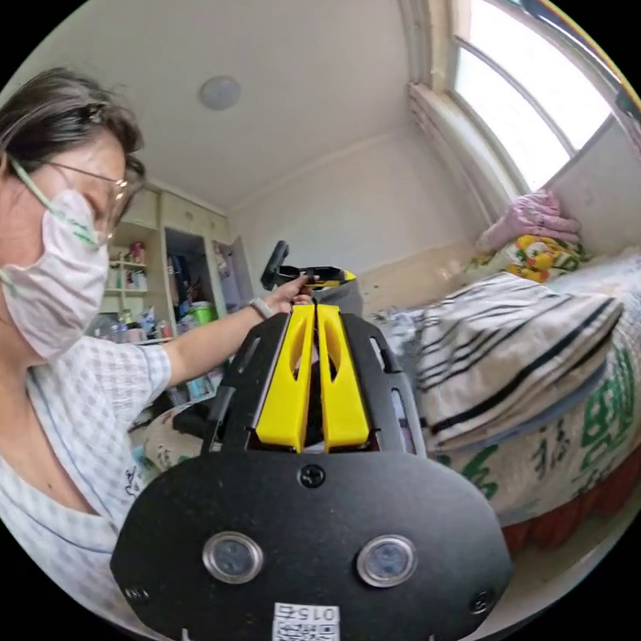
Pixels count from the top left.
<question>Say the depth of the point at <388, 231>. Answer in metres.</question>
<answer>2.75</answer>
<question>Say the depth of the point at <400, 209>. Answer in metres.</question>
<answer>2.67</answer>
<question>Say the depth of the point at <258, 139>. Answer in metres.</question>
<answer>2.24</answer>
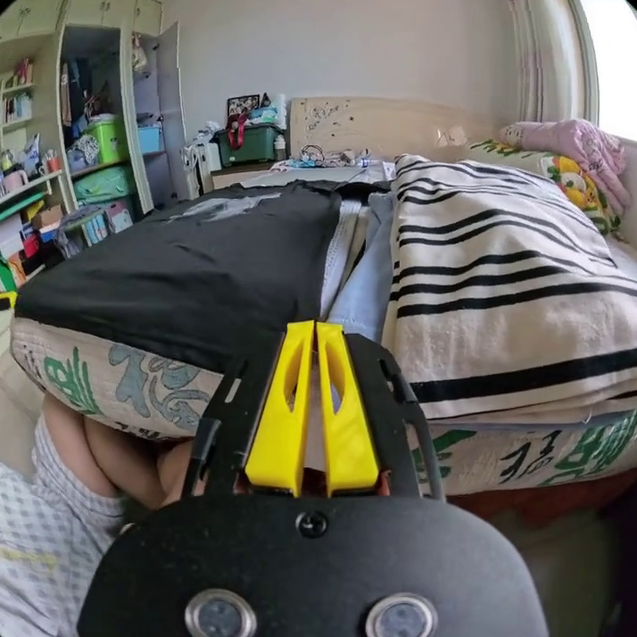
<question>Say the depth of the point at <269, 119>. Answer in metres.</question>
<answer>1.89</answer>
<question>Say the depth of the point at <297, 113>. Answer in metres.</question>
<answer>2.01</answer>
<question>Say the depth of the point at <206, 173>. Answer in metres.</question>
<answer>2.02</answer>
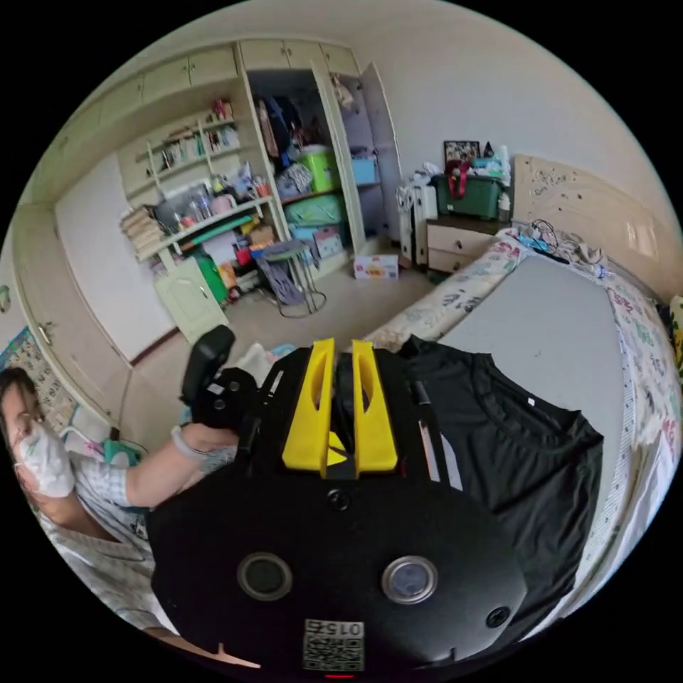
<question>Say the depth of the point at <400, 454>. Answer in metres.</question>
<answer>0.06</answer>
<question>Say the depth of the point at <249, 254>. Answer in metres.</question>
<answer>1.91</answer>
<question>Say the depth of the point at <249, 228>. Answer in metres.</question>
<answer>1.76</answer>
